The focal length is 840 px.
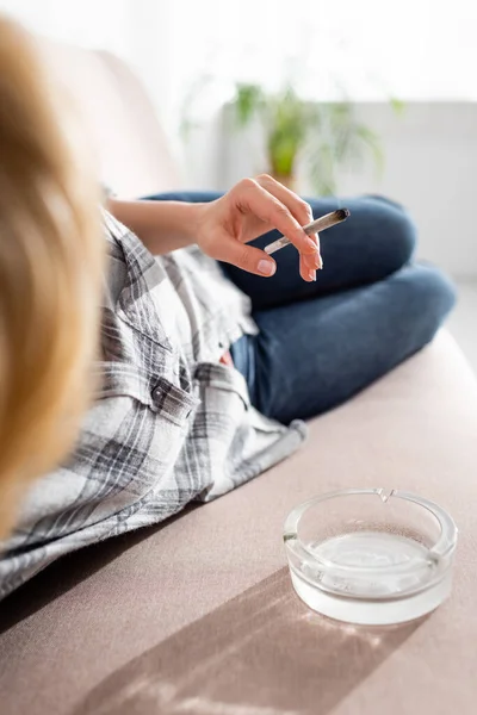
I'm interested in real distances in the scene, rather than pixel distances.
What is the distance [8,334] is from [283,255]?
0.84 meters

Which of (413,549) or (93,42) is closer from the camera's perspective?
(413,549)

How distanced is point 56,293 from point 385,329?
84 centimetres

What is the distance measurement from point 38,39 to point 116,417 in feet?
0.99

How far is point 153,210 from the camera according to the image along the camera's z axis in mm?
1011

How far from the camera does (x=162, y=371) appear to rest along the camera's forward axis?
746mm

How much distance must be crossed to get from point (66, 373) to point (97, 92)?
1.24m

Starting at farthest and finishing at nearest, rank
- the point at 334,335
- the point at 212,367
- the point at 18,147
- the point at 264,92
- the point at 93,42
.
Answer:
the point at 264,92 > the point at 93,42 > the point at 334,335 > the point at 212,367 > the point at 18,147

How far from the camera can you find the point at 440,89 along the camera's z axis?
121 inches

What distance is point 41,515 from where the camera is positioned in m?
0.61

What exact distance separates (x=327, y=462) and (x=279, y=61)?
2.43m

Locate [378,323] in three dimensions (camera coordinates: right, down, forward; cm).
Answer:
(20, -5, 122)

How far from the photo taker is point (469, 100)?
3004 mm

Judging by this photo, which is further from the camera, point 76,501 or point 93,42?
point 93,42

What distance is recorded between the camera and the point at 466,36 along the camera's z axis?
117 inches

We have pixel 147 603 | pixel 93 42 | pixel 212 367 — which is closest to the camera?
pixel 147 603

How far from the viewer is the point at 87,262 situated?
45 centimetres

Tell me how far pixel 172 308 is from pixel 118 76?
1.00 m

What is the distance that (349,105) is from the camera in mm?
2963

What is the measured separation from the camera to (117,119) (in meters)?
1.59

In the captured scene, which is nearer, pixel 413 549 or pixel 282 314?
pixel 413 549

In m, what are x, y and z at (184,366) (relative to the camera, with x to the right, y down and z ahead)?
(-0.05, 0.01, 0.81)

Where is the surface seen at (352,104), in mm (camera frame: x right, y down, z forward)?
(407, -906, 2996)
